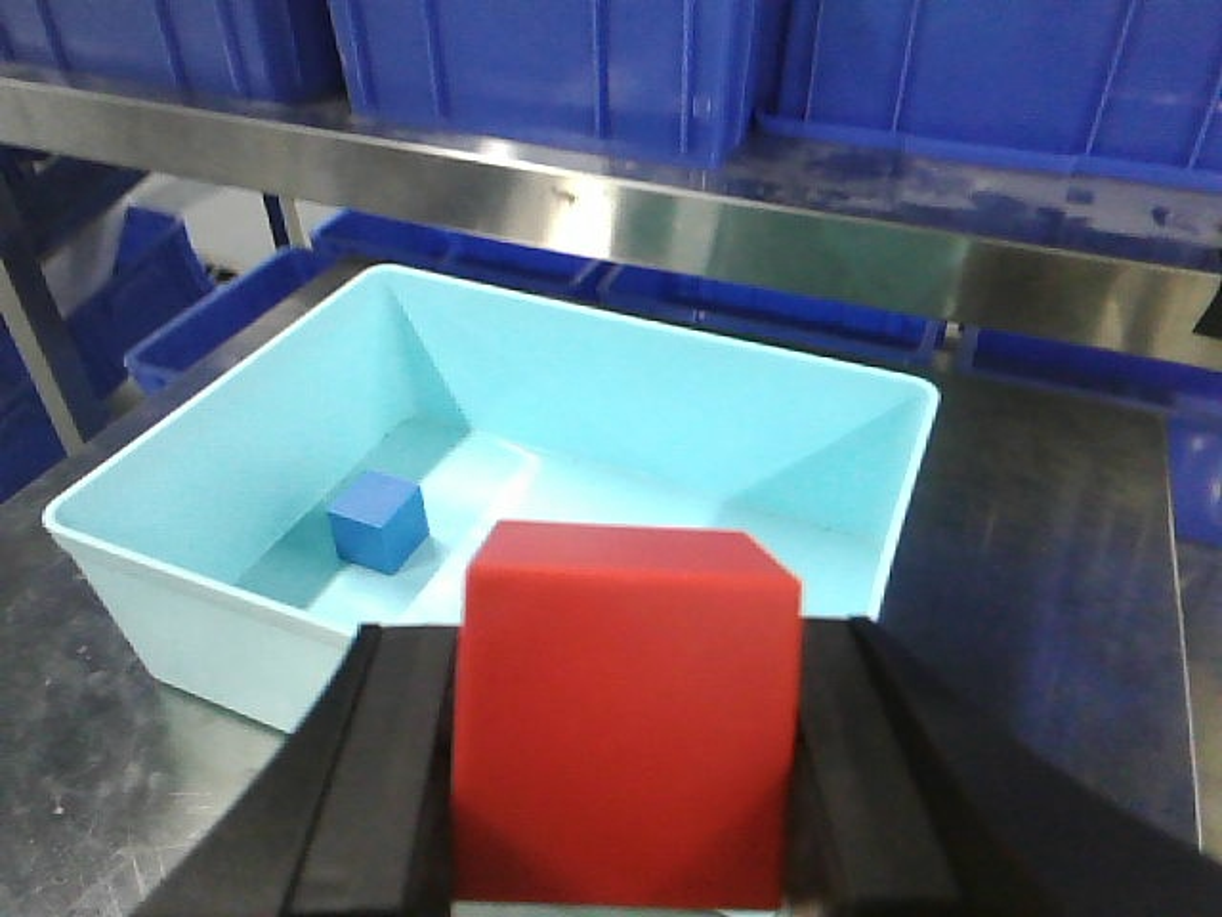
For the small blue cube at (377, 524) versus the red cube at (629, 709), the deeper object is the small blue cube.
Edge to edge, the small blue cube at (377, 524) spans 0.056 meters.
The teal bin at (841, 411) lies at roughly 0.468 meters from the camera.
